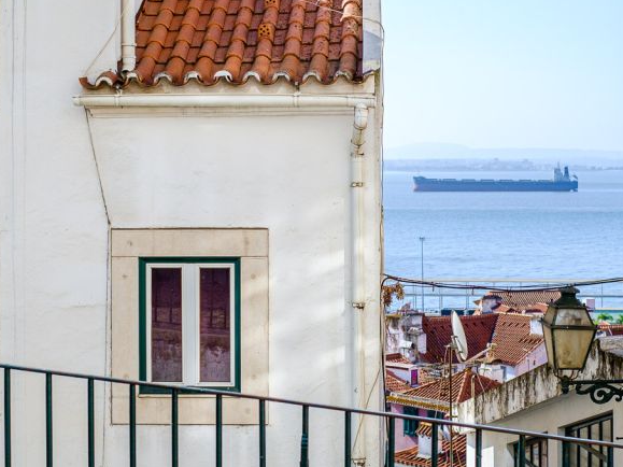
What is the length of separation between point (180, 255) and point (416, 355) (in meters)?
31.8

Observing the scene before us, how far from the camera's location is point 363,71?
8140mm

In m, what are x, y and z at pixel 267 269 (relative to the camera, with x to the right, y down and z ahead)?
(-0.31, 0.25, 8.48)

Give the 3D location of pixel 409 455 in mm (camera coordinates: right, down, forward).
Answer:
(2996, 6797, 36870)

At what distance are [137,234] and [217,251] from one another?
0.59 metres

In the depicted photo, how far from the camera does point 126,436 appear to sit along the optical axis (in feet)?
27.9

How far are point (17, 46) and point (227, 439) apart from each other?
3.18 m

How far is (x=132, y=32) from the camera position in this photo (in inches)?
338

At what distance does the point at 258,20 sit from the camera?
916 cm

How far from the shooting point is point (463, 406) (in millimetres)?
18603

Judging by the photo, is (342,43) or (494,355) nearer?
(342,43)

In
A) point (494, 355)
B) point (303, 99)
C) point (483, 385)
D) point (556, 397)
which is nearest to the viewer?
point (303, 99)

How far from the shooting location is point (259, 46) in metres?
8.68

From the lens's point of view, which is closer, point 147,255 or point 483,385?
point 147,255

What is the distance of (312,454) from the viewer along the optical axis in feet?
27.9

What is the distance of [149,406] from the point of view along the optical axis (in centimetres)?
849

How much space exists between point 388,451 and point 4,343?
14.1ft

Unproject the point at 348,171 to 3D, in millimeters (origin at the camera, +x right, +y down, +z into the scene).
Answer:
(255, -430, 8386)

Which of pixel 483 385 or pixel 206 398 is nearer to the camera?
pixel 206 398

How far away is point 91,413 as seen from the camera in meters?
5.00

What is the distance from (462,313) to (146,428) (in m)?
58.1

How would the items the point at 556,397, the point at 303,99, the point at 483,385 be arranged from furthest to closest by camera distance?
1. the point at 483,385
2. the point at 556,397
3. the point at 303,99

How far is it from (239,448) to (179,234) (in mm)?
1563
